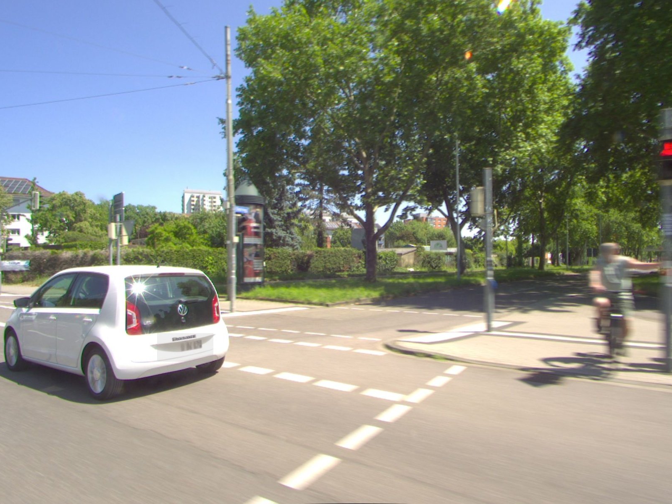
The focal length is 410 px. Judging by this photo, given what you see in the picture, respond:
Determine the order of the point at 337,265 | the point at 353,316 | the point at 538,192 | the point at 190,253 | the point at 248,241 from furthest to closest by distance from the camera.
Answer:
the point at 538,192 > the point at 337,265 > the point at 190,253 > the point at 248,241 > the point at 353,316

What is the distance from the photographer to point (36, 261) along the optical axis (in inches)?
1204

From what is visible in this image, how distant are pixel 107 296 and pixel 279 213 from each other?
3947 centimetres

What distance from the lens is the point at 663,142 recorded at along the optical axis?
5.38 meters

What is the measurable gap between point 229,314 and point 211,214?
50042 mm

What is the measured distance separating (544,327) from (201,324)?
8.12 m

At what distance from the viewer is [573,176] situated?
46.1 m

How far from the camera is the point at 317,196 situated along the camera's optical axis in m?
48.6

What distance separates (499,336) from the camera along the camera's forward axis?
8599 mm

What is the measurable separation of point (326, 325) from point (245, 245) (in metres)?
9.42

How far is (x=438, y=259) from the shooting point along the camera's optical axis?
200 feet

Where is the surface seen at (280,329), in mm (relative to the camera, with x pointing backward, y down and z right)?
(-10000, 1806, -1336)

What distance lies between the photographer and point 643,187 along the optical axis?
4294 cm

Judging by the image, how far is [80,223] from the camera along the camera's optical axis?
7292 centimetres

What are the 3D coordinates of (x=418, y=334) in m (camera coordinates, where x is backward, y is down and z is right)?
(-9.12, 1.76, 1.85)

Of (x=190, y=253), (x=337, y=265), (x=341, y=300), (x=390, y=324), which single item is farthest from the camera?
(x=337, y=265)

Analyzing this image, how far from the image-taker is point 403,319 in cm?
1154

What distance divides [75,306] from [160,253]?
29712 mm

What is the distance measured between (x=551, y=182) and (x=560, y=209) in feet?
22.5

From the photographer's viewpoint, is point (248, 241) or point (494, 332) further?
point (248, 241)

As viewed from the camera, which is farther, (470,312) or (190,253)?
(190,253)

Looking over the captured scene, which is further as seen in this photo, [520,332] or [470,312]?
[470,312]

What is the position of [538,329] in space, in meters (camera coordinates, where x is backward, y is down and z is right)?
(-9.52, 1.75, 4.79)
